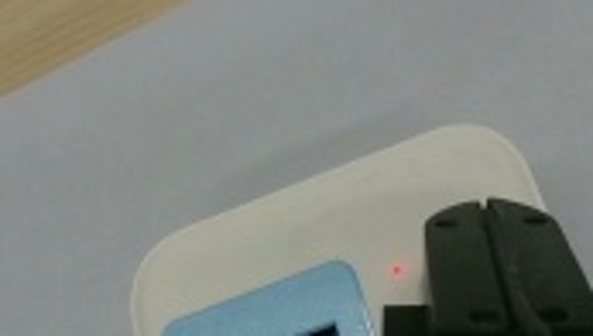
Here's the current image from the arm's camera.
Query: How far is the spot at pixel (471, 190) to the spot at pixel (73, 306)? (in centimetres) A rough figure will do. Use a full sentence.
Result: In the real scene, the spot at pixel (471, 190) and the spot at pixel (73, 306) are separated by 10 cm, point to point.
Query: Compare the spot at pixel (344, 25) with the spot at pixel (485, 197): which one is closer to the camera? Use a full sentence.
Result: Between the spot at pixel (344, 25) and the spot at pixel (485, 197), the one more in the foreground is the spot at pixel (485, 197).
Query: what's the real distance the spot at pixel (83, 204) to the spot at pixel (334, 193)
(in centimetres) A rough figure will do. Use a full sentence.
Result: Between the spot at pixel (83, 204) and the spot at pixel (334, 193), the distance is 7 cm.
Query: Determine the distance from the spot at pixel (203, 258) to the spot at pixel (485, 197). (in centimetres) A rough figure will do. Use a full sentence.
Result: The distance separating the spot at pixel (203, 258) and the spot at pixel (485, 197) is roughly 5 cm.
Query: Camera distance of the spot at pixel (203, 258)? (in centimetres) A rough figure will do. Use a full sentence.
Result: The distance from the camera to the spot at pixel (203, 258) is 13 cm.
